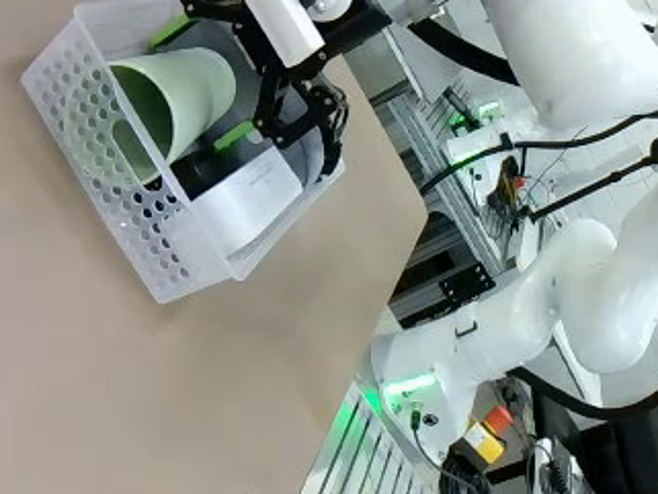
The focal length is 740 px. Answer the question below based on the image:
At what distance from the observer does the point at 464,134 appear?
7.671ft

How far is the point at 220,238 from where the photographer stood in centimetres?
52.3

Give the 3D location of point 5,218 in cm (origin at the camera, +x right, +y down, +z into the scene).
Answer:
(-20.0, -1.9, 43.0)

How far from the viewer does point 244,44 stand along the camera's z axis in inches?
20.45

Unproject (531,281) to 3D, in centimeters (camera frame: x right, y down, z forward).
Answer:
(28.3, 4.8, 101.5)

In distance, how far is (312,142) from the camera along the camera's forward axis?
0.655 metres

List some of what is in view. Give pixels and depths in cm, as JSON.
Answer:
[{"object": "basket", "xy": [142, 220], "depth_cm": 49.7}]

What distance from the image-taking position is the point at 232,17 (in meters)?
0.513

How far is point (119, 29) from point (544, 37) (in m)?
0.318

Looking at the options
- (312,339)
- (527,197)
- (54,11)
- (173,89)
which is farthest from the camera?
(527,197)

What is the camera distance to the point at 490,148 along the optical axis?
2104 millimetres

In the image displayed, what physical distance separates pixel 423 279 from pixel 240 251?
1901 mm

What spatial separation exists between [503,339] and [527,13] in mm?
617

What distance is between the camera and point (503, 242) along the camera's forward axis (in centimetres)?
230.4

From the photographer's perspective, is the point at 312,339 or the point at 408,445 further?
the point at 408,445

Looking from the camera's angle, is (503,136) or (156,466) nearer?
(156,466)

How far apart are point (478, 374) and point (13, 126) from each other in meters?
0.756

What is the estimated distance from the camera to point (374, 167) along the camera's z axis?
1046mm
